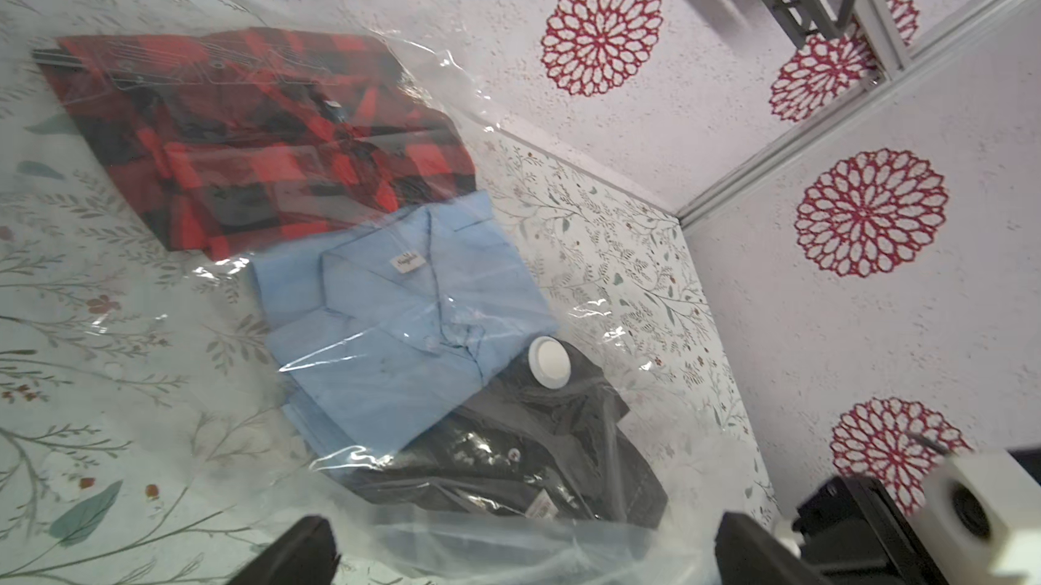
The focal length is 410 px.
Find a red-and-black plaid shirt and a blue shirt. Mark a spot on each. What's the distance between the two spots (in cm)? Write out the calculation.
Red-and-black plaid shirt: at (258, 135), depth ≈ 34.2 cm
Blue shirt: at (406, 307), depth ≈ 37.6 cm
Gap in the image plane ≈ 17.5 cm
Depth gap = 37.6 - 34.2 = 3.4 cm
Total distance = √(gap in the image plane² + depth gap²) = √(17.5² + 3.4²) = 17.8 cm
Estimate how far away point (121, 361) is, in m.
0.25
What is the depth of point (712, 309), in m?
0.90
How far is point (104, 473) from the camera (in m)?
0.23
